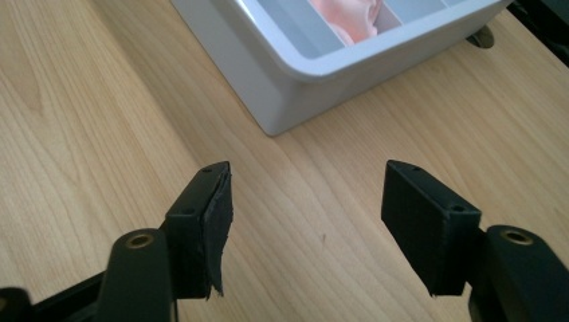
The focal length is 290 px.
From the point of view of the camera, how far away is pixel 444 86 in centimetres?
27.4

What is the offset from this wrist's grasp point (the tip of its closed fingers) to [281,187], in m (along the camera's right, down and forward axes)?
(-0.011, 0.011, 0.079)

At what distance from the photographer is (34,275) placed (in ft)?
0.461

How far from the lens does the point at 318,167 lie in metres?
0.204

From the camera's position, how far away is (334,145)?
0.215 m

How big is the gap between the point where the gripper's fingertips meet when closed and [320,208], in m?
0.086

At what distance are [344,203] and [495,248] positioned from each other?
0.139 meters

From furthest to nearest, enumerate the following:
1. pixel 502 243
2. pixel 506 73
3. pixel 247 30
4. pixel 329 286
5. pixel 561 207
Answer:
pixel 506 73 > pixel 561 207 > pixel 329 286 > pixel 247 30 > pixel 502 243

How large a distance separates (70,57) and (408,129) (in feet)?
0.824

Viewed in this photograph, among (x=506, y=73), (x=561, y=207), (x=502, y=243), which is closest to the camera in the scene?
(x=502, y=243)

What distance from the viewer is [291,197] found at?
190 mm

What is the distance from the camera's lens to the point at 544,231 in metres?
0.235

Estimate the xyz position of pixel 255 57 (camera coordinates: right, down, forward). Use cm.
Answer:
(-1.6, -5.7, 16.1)

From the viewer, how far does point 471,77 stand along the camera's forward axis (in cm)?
29.0

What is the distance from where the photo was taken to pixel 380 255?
0.627ft

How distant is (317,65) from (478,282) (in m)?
0.099

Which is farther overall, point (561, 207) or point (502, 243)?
point (561, 207)

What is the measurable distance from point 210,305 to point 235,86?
137 millimetres

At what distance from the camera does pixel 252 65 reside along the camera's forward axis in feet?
0.551

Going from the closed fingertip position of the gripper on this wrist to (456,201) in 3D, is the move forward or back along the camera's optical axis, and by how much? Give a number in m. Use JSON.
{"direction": "back", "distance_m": 0.041}

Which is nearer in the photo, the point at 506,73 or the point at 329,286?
the point at 329,286

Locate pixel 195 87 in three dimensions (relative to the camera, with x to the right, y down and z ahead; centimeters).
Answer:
(-6.2, -5.1, 20.4)

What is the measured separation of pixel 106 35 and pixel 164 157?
101 millimetres

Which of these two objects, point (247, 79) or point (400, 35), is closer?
point (400, 35)

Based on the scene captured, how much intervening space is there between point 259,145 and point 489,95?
9.53 inches

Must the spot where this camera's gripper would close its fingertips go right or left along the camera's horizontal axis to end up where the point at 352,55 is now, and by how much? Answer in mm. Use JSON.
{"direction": "right", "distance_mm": 23}

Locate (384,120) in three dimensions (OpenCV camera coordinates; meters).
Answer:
(0.082, -0.033, 0.237)
